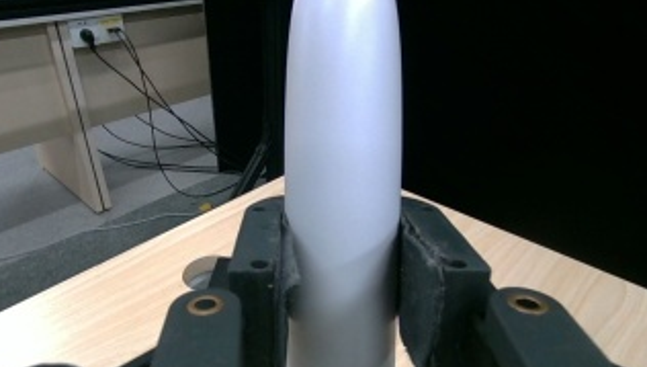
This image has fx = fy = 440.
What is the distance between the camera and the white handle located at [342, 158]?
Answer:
8.4 cm
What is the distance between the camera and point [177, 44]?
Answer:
160.4 cm
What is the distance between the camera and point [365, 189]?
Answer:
8.5 cm
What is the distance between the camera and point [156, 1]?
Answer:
111.9 cm
